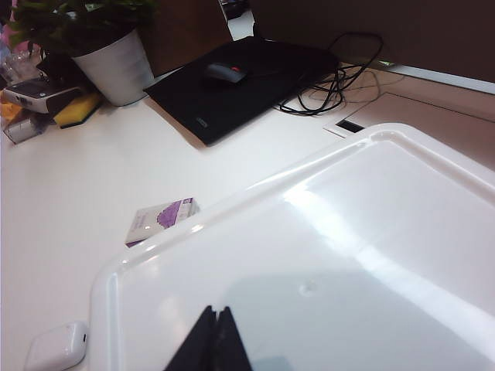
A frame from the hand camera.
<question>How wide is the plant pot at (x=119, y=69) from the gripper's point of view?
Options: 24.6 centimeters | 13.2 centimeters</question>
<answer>13.2 centimeters</answer>
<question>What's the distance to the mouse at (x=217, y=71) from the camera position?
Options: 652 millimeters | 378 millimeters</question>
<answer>652 millimeters</answer>
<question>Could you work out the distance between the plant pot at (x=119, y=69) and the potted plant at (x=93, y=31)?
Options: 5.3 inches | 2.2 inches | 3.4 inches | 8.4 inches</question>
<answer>3.4 inches</answer>
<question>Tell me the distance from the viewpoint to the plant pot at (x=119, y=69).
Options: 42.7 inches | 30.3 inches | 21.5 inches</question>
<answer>30.3 inches</answer>
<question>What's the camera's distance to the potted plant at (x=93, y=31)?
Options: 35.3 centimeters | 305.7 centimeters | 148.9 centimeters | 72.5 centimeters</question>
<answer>72.5 centimeters</answer>
